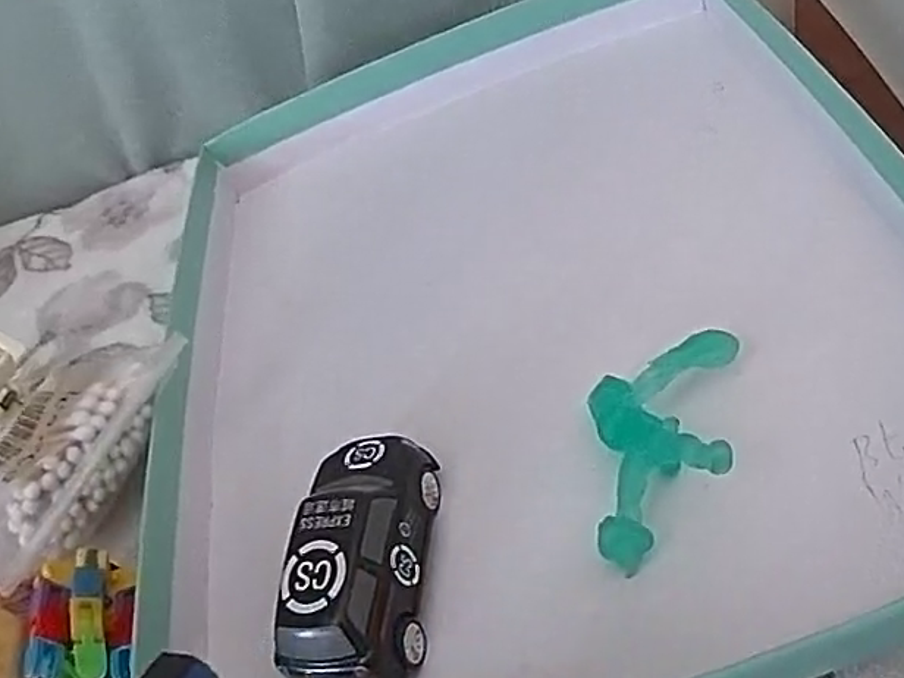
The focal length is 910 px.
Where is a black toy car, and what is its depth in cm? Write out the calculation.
Position in the image: (363, 524)
Edges: (284, 561), (423, 573)
Size in pixels = √((423 - 284)² + (573 - 561)²) = 140 px
Physical size ≈ 3.4 cm
Depth = focal length · physical size / size in pixels = 910 · 3.4 / 140 = 22.1 cm
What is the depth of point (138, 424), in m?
0.252
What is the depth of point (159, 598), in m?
0.219
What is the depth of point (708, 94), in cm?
32.2
